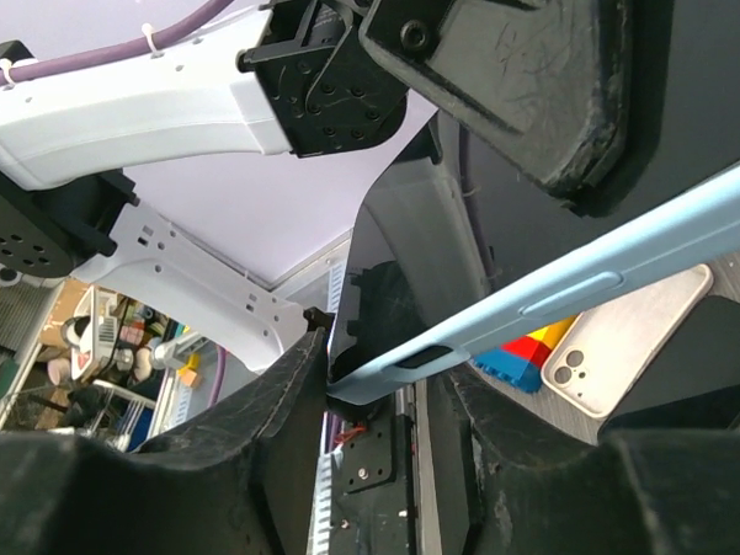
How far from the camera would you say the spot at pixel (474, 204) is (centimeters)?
~10.6 cm

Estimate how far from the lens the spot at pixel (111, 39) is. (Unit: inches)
~24.2 in

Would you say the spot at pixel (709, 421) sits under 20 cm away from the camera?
no

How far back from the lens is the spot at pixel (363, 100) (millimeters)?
~241 mm

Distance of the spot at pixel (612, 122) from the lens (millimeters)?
~69 mm

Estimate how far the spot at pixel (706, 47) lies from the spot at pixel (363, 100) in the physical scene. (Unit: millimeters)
~192 mm

